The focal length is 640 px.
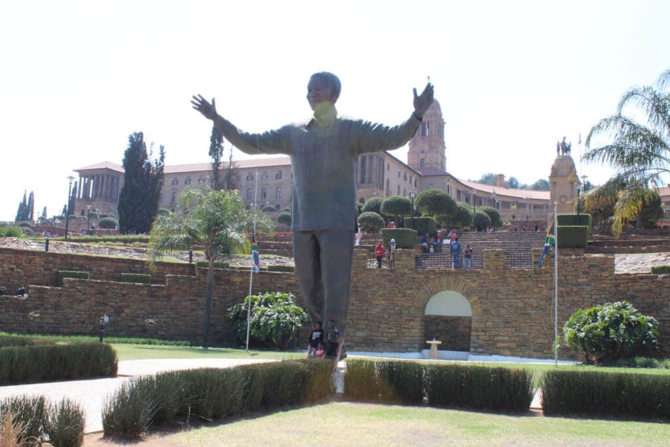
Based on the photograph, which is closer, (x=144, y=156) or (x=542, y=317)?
(x=542, y=317)

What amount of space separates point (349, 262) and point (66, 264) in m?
18.6

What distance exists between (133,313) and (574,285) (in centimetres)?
1416

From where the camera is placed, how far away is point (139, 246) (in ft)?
117

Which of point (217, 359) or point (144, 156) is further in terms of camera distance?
point (144, 156)

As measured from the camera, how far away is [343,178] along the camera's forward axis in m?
6.17

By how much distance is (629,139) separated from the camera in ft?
62.3

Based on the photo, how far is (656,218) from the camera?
3950cm

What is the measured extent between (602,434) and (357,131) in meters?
3.31

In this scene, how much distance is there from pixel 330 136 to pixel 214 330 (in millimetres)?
16752

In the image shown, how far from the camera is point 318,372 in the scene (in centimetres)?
577

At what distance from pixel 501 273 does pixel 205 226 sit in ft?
33.3

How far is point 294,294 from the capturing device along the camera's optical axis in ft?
74.1

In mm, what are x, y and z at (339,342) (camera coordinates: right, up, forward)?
(48, -1161, 6242)

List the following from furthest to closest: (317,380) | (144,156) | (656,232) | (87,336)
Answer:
(144,156) > (656,232) > (87,336) > (317,380)

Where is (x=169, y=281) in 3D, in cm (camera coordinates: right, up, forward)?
(-553, -192, 2134)

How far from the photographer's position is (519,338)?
2094cm

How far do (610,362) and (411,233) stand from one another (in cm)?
1441

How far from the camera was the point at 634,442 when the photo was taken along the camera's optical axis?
4.55 metres

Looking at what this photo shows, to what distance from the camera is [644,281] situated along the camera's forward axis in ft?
62.1

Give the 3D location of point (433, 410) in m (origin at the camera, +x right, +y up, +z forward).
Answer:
(0.88, -1.67, 5.74)

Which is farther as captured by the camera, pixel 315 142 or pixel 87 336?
pixel 87 336

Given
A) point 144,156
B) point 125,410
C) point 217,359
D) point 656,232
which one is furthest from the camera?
point 144,156
